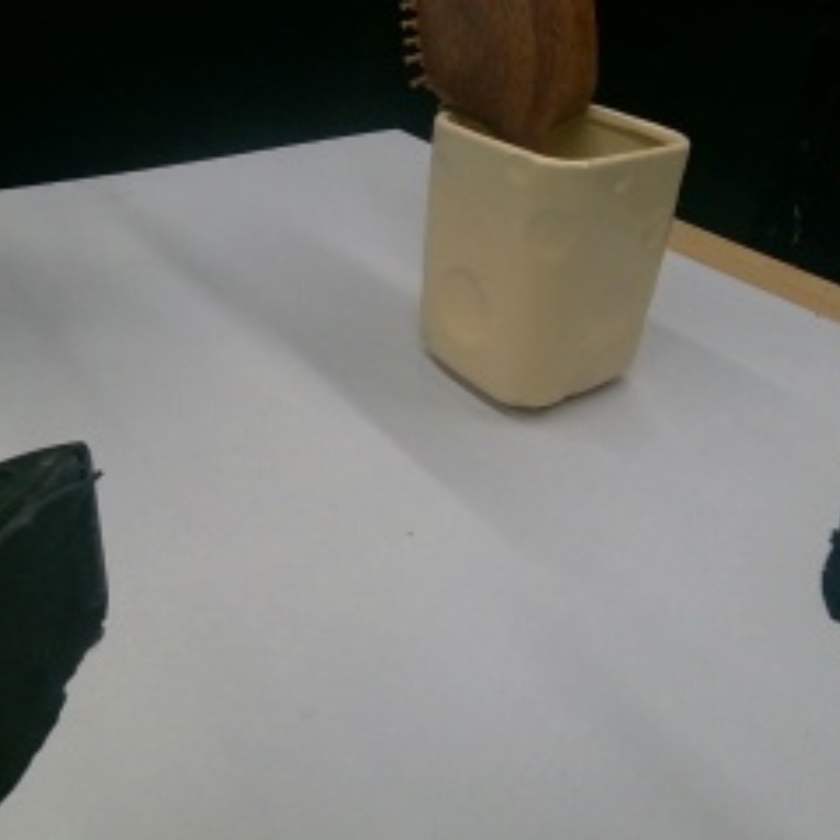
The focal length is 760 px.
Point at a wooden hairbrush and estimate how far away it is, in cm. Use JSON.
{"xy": [505, 54], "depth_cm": 28.5}
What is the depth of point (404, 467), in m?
0.298
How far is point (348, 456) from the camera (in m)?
0.300
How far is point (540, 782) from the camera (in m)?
0.197
